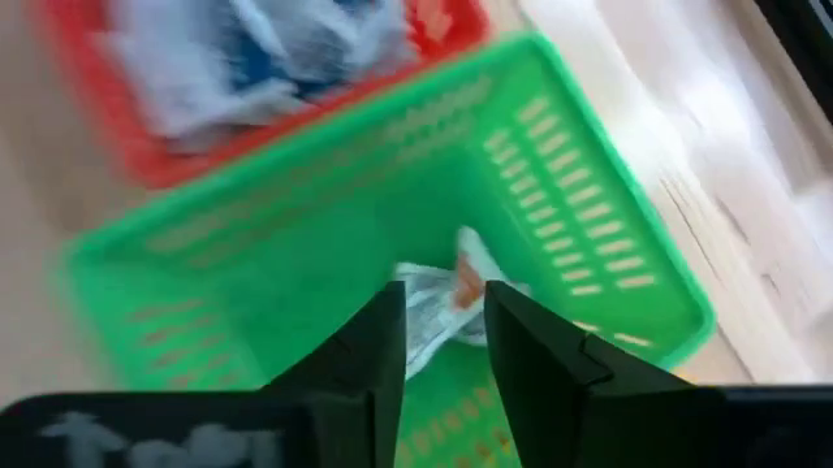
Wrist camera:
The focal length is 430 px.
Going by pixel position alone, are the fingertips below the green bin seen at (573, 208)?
yes
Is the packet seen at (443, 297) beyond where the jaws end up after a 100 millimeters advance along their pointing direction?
no
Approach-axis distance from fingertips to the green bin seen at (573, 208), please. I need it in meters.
0.055 meters
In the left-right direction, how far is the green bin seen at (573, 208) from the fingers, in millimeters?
48 millimeters right
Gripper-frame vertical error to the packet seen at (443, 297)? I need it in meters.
0.025 meters down
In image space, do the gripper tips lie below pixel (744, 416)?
no
